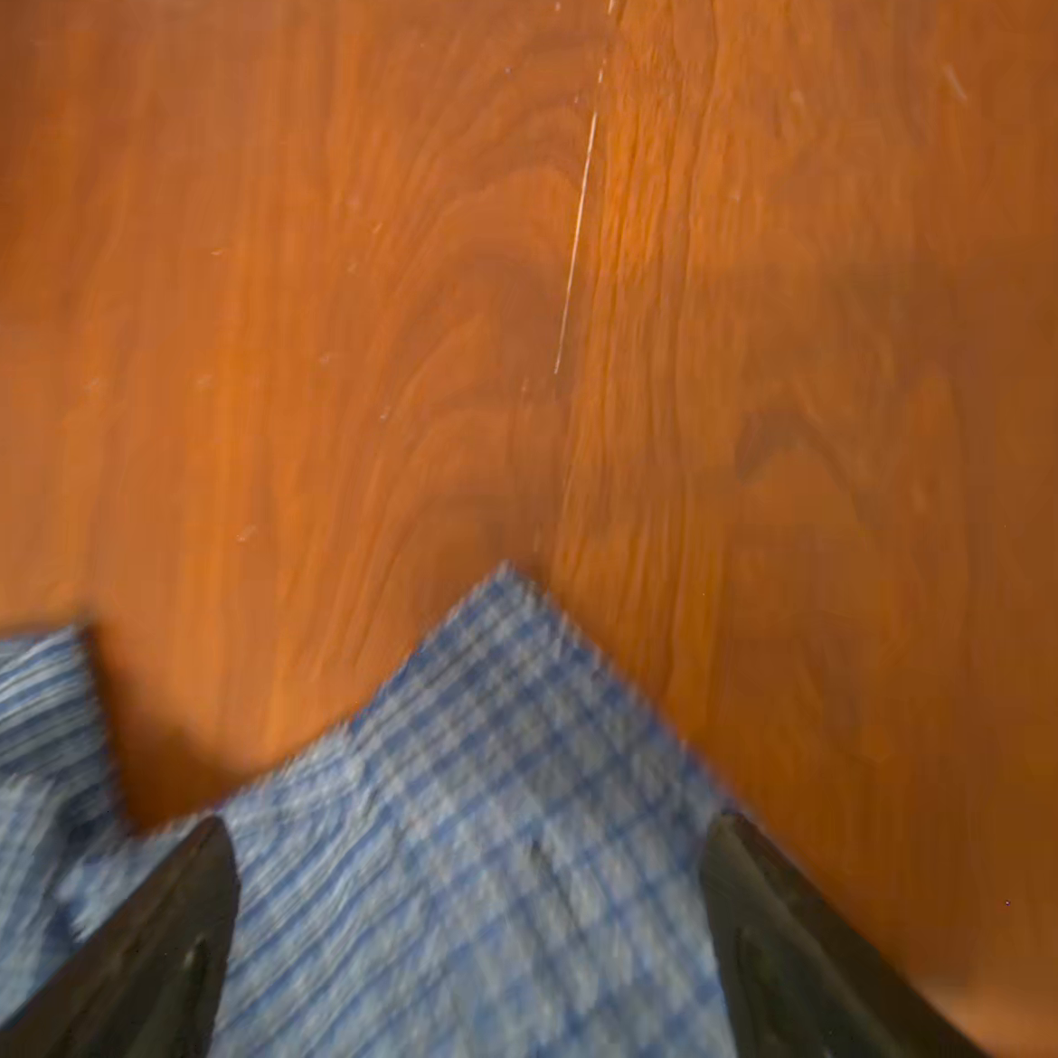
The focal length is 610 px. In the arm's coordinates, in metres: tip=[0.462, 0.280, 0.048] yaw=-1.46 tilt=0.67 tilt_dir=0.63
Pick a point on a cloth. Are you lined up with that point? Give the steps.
Cloth: pixel (470, 905)
Going straight down, the gripper lands at: (525, 792)
Offset right in the image ≈ -0.011 m
Offset up in the image ≈ -0.021 m
Image right, in the arm's axes = (cos(yaw), sin(yaw)) = (cos(-1.46), sin(-1.46)) = (0.111, -0.994)
Image up, in the arm's axes = (-sin(yaw), cos(yaw)) = (0.994, 0.111)
Move = offset right × image right + offset up × image up = -0.011 × (0.111, -0.994) + (-0.021) × (0.994, 0.111) = (-0.022, 0.009) m
Target = tip + move = (0.462, 0.280) + (-0.022, 0.009) = (0.440, 0.289) m
Length of the move = √((-0.022)² + 0.009²) = 0.024 m
Lined up (within 0.02 m)? 0.024 ≥ 0.02, so no
